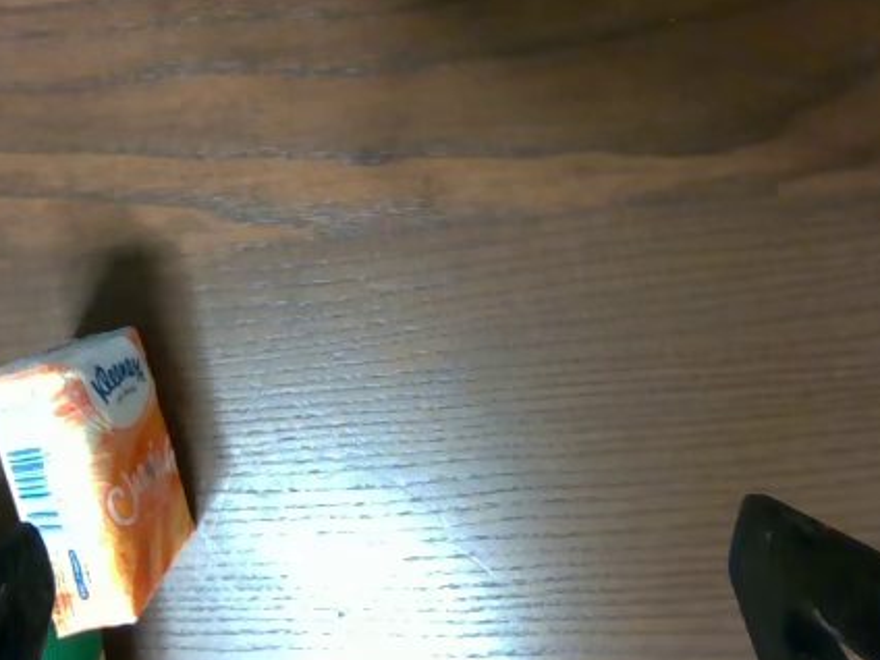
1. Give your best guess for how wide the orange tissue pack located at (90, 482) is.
47 mm.
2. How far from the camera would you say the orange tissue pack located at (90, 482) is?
173 mm.
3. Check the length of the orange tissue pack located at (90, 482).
74 mm.
